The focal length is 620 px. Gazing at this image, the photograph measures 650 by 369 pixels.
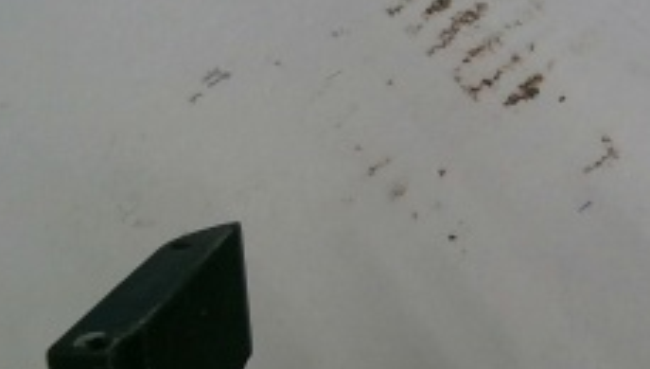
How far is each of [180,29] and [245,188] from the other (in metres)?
0.07

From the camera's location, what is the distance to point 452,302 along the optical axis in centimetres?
17.1

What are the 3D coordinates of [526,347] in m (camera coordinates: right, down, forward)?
(0.055, 0.045, 0.162)

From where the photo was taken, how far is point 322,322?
0.17m

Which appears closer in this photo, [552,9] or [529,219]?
[529,219]

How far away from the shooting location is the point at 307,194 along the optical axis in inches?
7.60

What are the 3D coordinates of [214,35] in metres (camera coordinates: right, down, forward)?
(-0.037, -0.051, 0.225)

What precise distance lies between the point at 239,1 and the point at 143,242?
93mm

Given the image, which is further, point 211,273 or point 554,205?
point 554,205

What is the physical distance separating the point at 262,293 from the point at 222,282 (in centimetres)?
9.0

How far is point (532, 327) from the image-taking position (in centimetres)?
16.4

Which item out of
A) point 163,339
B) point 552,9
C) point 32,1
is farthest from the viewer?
point 32,1

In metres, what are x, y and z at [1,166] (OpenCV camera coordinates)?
(-0.102, -0.005, 0.215)

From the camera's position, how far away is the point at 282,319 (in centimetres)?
17.8

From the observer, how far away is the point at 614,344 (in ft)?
0.52

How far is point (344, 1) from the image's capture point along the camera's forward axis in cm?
22.3

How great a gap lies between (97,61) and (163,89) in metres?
0.03

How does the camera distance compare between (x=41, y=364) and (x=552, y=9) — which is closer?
(x=41, y=364)

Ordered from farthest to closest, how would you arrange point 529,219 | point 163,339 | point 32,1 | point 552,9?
point 32,1, point 552,9, point 529,219, point 163,339

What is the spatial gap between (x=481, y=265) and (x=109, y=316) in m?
0.12

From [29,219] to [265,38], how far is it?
95 millimetres

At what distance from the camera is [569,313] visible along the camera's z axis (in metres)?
0.16

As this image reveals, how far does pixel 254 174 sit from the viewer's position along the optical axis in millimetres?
199
